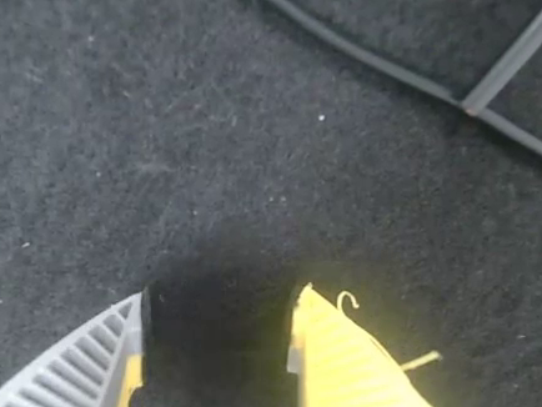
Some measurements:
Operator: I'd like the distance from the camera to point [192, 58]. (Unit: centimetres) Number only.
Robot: 11
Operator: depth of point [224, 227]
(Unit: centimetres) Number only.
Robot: 12
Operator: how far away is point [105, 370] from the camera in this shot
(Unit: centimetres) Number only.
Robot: 10
